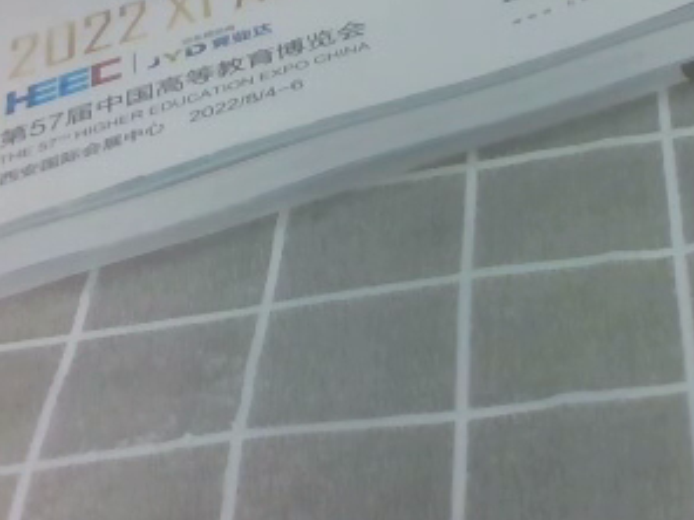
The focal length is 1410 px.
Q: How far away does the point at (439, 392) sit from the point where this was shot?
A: Its depth is about 0.295 metres.
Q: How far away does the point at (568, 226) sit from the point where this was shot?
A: Its depth is about 0.318 metres.
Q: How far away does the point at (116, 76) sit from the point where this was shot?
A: Its depth is about 0.366 metres.
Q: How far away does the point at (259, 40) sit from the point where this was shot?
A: Its depth is about 0.358 metres.
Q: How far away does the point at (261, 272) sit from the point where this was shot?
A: Its depth is about 0.338 metres.
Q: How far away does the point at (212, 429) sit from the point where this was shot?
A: Its depth is about 0.308 metres.
